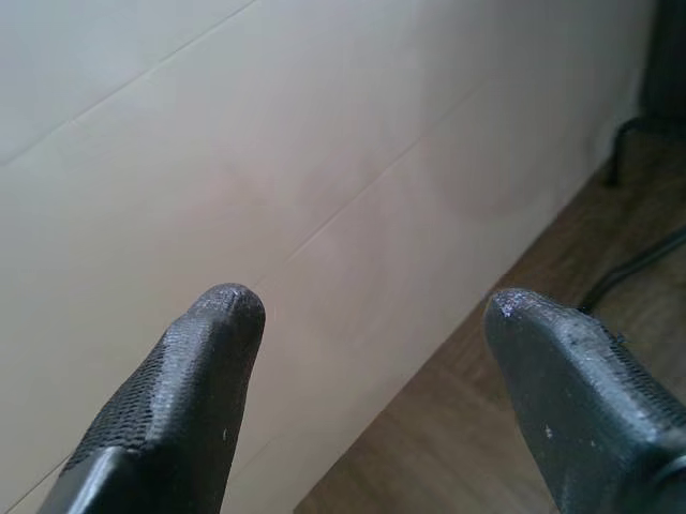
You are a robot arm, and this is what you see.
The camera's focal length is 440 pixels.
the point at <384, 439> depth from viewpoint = 0.817 m
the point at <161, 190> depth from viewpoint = 0.405 m
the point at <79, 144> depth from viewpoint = 0.347 m
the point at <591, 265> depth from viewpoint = 0.873 m
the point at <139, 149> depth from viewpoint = 0.378 m
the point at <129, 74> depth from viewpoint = 0.349 m
